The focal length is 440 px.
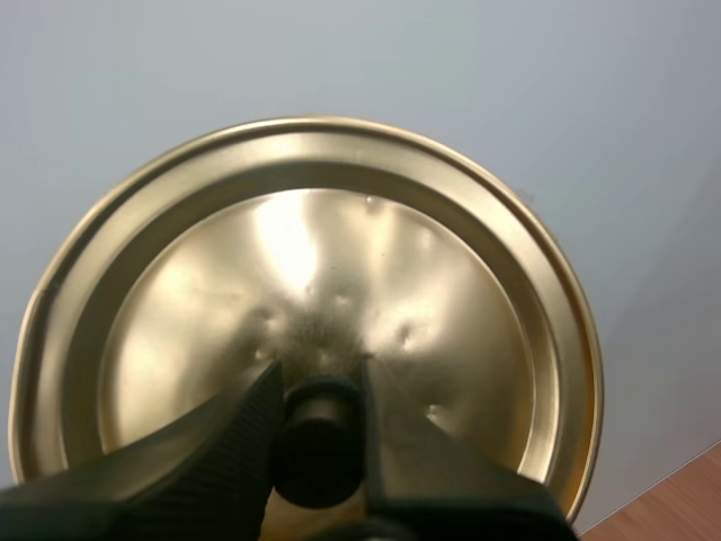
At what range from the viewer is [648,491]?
559 mm

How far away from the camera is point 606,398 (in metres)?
0.473

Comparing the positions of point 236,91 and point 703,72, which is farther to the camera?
point 703,72

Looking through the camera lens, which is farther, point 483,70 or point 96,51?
point 483,70

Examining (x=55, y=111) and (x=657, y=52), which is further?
(x=657, y=52)

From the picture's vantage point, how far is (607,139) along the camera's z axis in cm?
35.2

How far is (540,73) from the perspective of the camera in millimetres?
321

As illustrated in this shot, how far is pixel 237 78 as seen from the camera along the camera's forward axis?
28.2 cm

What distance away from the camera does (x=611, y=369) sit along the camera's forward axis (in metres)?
0.455

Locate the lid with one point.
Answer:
[339, 272]

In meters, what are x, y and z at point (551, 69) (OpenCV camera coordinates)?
(0.136, -0.148, 0.322)

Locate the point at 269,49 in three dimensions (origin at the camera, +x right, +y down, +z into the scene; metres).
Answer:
(-0.064, -0.142, 0.281)

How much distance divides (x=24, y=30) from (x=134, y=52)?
2.26 inches

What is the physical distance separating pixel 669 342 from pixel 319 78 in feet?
1.459

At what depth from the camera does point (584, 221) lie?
1.220 feet

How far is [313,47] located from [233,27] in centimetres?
5.1

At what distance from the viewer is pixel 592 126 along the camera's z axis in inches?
13.57

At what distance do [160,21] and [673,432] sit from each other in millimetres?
667
